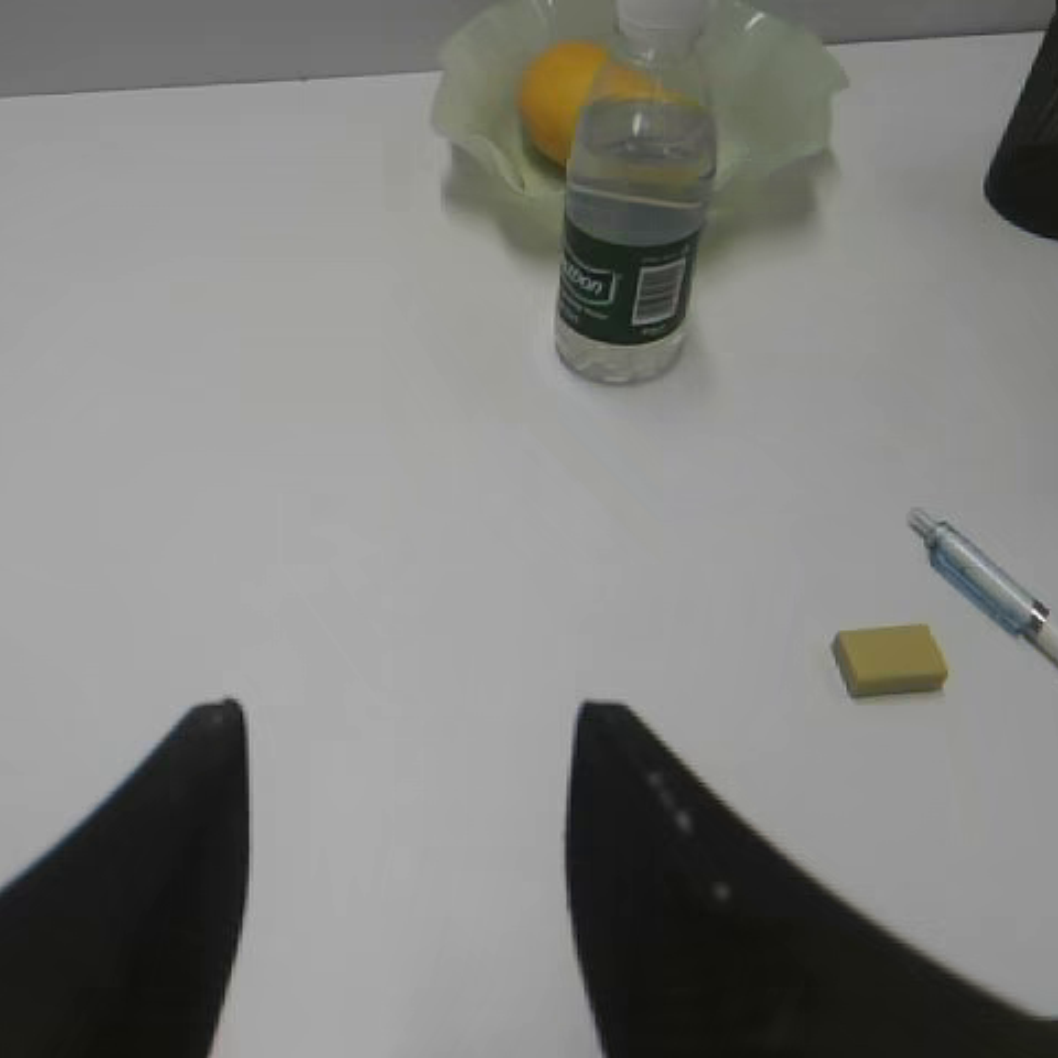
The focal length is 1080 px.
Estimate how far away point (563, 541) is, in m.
0.436
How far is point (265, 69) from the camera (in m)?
0.685
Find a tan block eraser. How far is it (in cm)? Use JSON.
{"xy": [891, 655], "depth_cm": 38.2}
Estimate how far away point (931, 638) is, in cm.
38.5
